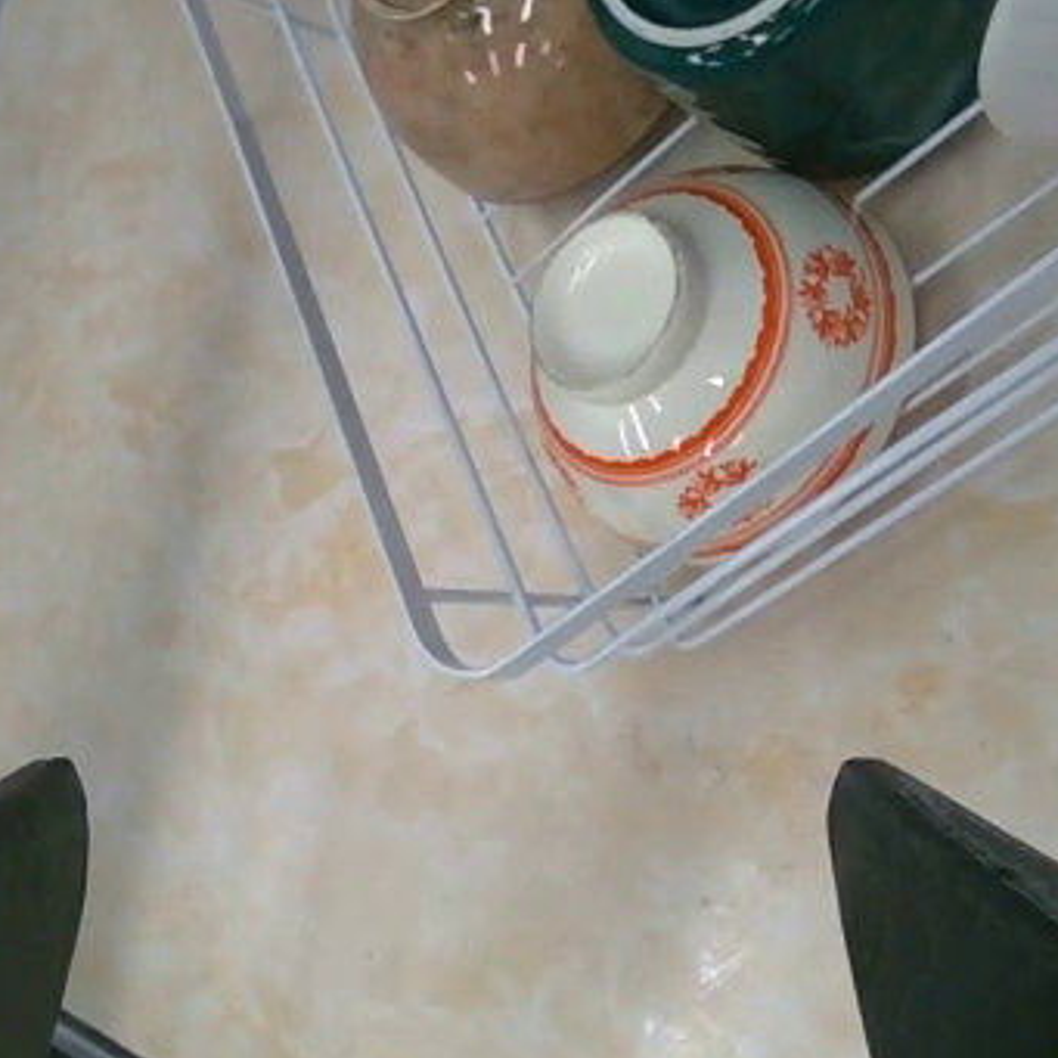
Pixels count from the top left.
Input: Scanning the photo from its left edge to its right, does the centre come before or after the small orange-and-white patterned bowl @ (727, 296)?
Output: before
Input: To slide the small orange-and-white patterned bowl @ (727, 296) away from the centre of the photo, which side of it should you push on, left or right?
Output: left
